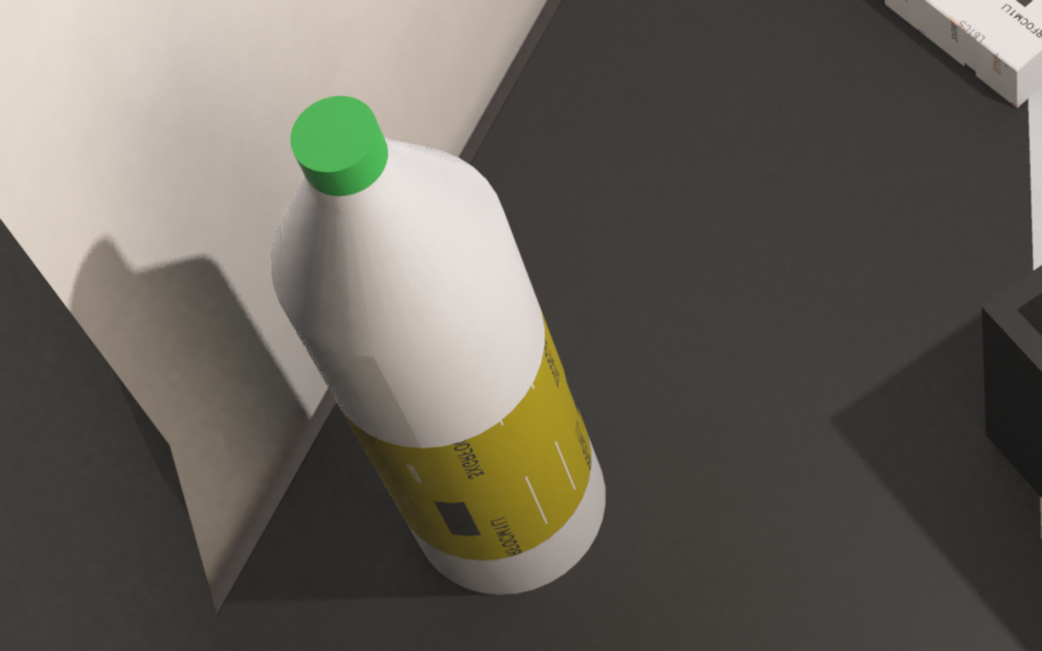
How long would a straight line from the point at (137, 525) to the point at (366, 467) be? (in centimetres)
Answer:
23.1 centimetres
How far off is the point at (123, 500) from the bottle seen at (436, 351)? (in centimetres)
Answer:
12.6 centimetres
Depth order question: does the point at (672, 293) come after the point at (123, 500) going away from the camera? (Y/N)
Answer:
Y
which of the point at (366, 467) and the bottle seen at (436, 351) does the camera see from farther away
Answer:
the point at (366, 467)
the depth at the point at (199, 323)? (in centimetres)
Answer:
100.3 centimetres
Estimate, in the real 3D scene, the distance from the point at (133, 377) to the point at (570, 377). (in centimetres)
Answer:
21.6 centimetres
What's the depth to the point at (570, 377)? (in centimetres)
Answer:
108.7 centimetres
